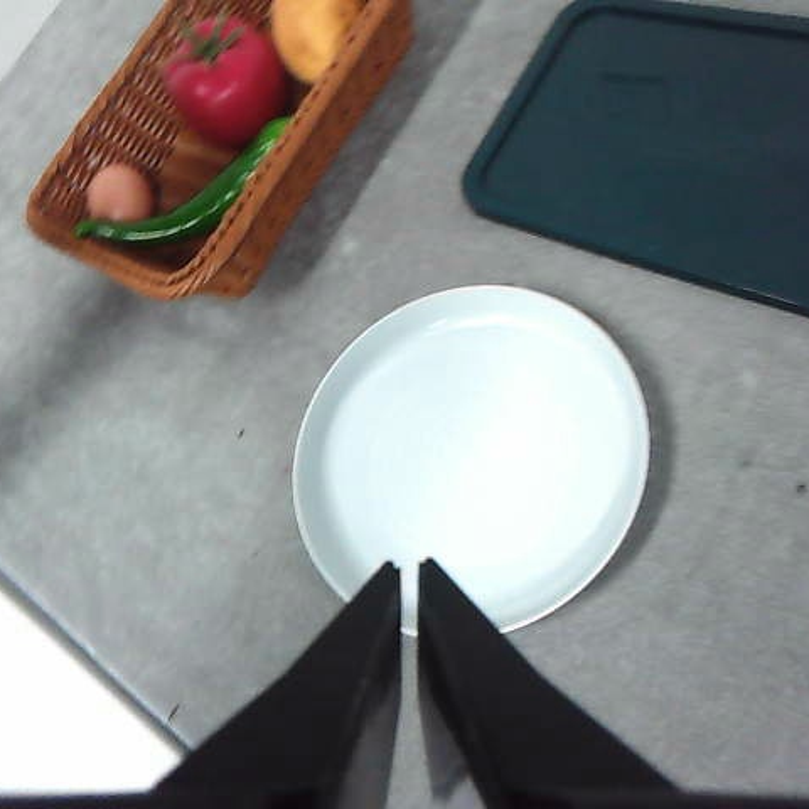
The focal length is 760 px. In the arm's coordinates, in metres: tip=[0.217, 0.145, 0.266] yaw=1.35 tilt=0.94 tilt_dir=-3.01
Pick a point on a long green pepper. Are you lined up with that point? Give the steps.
Long green pepper: at (192, 206)
Going straight down, the gripper lands at: (650, 725)
Error right in the image ≈ -0.222 m
Error up in the image ≈ 0.298 m
Image right, in the arm's axes = (cos(yaw), sin(yaw)) = (cos(1.35), sin(1.35)) = (0.219, 0.976)
Image up, in the arm's axes = (-sin(yaw), cos(yaw)) = (-0.976, 0.219)
Move = error right · image right + error up · image up = -0.222 · (0.219, 0.976) + 0.298 · (-0.976, 0.219) = (-0.339, -0.151) m
Target = tip + move = (0.217, 0.145) + (-0.339, -0.151) = (-0.122, -0.006) m
Distance to move = √((-0.339)² + (-0.151)²) = 0.371 m
Lined up (within 0.02 m)? 0.371 ≥ 0.02, so no
